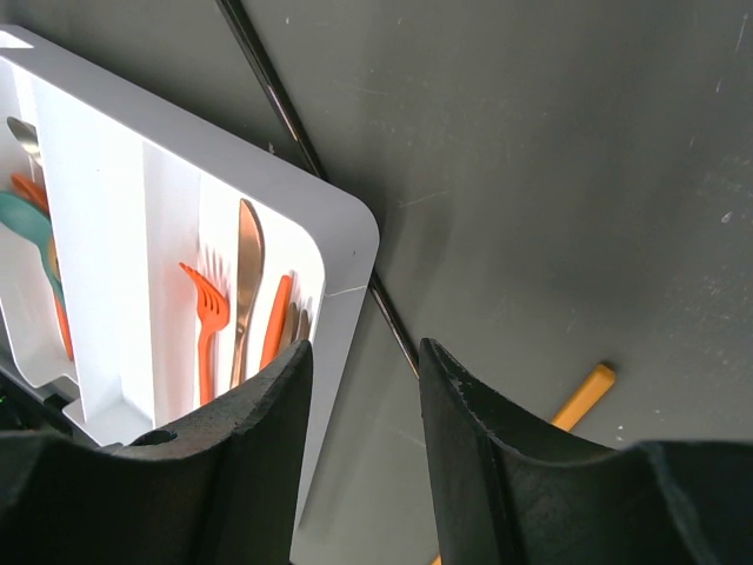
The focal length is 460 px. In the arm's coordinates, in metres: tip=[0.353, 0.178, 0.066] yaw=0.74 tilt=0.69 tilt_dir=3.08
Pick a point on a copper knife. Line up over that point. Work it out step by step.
Copper knife: at (250, 228)
Where the gripper would land: (422, 298)
Gap right in the image ≈ -0.082 m
Gap up in the image ≈ 0.019 m
Image right, in the arm's axes = (cos(yaw), sin(yaw)) = (cos(0.74), sin(0.74)) = (0.738, 0.674)
Image up, in the arm's axes = (-sin(yaw), cos(yaw)) = (-0.674, 0.738)
Move = gap right · image right + gap up · image up = -0.082 · (0.738, 0.674) + 0.019 · (-0.674, 0.738) = (-0.073, -0.041) m
New position = tip + move = (0.353, 0.178) + (-0.073, -0.041) = (0.280, 0.137) m
Length of the move = √((-0.073)² + (-0.041)²) = 0.084 m
Lined up already (within 0.02 m)? 0.084 ≥ 0.02, so no
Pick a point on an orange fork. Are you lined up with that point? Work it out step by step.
Orange fork: at (213, 308)
Where the gripper would land: (422, 298)
Gap right in the image ≈ -0.115 m
Gap up in the image ≈ -0.029 m
Image right, in the arm's axes = (cos(yaw), sin(yaw)) = (cos(0.74), sin(0.74)) = (0.738, 0.674)
Image up, in the arm's axes = (-sin(yaw), cos(yaw)) = (-0.674, 0.738)
Move = gap right · image right + gap up · image up = -0.115 · (0.738, 0.674) + (-0.029) · (-0.674, 0.738) = (-0.065, -0.099) m
New position = tip + move = (0.353, 0.178) + (-0.065, -0.099) = (0.288, 0.079) m
Length of the move = √((-0.065)² + (-0.099)²) = 0.118 m
Lined up (within 0.02 m)? 0.118 ≥ 0.02, so no
